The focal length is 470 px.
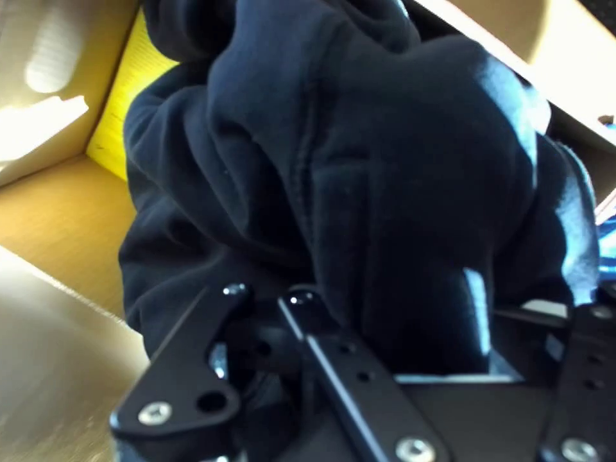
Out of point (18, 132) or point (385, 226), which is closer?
point (385, 226)

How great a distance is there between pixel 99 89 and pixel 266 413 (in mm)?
468

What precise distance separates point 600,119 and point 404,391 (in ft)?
2.13

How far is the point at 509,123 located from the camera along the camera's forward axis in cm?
10.9

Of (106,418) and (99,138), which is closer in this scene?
(106,418)

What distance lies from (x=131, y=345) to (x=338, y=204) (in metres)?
0.36

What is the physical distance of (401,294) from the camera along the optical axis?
0.351 feet

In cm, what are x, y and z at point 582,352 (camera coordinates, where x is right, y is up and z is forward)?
(5.6, -2.5, 9.7)

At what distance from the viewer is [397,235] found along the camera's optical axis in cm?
10.5

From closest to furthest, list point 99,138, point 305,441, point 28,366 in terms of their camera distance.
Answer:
point 305,441, point 28,366, point 99,138

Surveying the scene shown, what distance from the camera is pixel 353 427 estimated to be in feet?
0.25

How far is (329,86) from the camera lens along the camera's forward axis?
0.350ft

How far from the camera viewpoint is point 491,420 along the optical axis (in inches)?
3.34

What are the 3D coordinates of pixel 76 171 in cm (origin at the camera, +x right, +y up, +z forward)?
(-24.6, 6.4, 49.6)

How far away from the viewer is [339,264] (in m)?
0.11

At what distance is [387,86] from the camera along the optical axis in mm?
105

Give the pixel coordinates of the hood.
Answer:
[338, 166]

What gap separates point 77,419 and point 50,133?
25.6 cm
